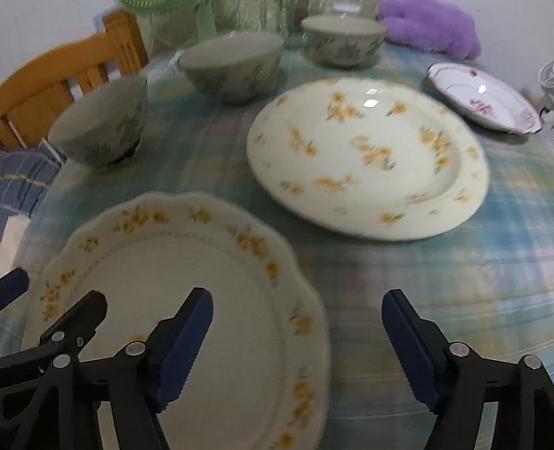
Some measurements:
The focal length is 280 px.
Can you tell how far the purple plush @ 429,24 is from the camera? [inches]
Its depth is about 14.2 inches.

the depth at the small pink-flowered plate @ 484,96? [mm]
Approximately 292 millimetres.

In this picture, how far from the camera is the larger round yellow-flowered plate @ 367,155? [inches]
Roughly 9.1 inches.

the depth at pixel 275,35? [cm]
I'd say 28.2 centimetres.

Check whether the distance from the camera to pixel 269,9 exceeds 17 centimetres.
yes

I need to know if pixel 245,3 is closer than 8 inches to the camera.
no

